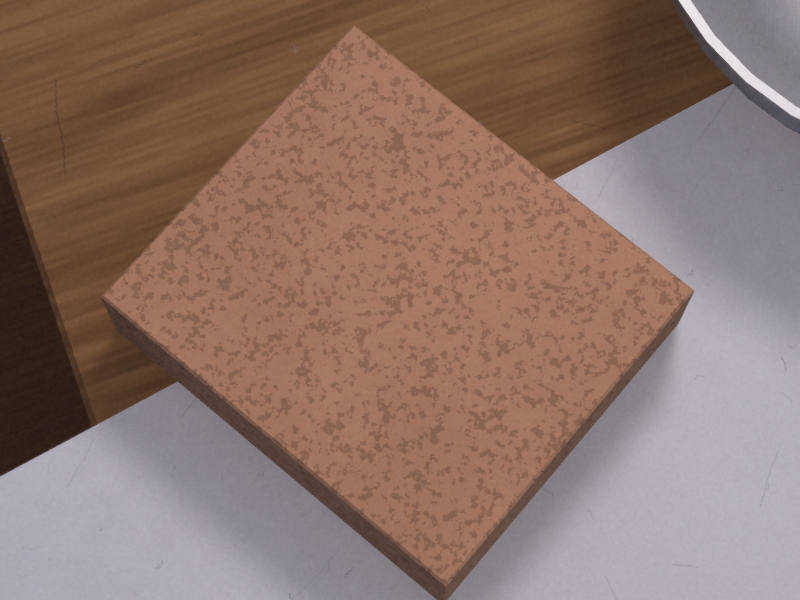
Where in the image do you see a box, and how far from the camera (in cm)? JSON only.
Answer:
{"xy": [397, 310], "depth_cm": 56.3}

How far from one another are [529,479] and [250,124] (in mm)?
151

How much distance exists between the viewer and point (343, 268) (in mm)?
567

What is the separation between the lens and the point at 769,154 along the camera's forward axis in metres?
0.616

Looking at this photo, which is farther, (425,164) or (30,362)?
(30,362)

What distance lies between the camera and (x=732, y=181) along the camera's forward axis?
0.613m

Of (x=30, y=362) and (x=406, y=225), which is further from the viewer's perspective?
(x=30, y=362)

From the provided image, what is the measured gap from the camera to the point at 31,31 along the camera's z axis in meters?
0.628

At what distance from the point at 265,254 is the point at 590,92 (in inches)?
4.88

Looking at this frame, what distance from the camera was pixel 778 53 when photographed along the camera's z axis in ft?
2.019

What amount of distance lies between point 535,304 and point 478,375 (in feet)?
0.087

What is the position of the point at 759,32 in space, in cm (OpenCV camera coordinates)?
(11.2, -8.3, 61.6)

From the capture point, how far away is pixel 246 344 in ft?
1.838

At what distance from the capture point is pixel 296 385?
1.827 ft

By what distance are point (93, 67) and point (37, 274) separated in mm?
746

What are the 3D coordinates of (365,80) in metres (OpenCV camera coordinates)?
(-0.010, -0.065, 0.584)

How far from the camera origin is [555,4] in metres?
0.631
